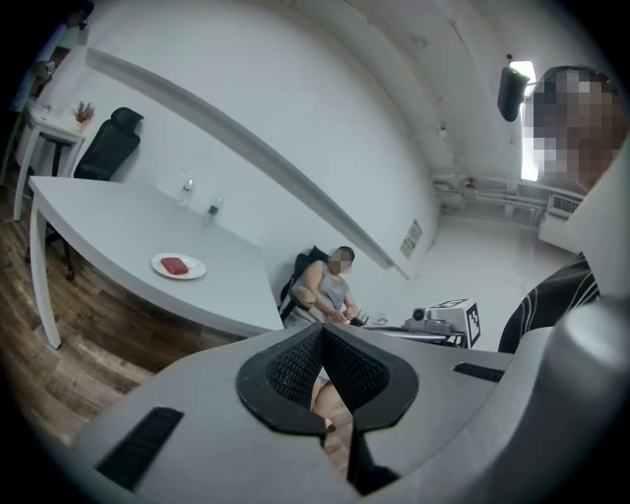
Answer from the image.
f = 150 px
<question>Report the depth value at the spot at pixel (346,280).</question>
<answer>1.9 m</answer>
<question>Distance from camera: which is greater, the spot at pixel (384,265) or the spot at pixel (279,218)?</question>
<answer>the spot at pixel (384,265)</answer>
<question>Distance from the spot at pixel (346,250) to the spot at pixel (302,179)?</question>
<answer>0.7 m</answer>
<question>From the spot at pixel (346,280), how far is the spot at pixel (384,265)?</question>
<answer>0.8 m</answer>
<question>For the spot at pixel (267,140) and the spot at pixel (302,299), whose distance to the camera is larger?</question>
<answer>the spot at pixel (267,140)</answer>
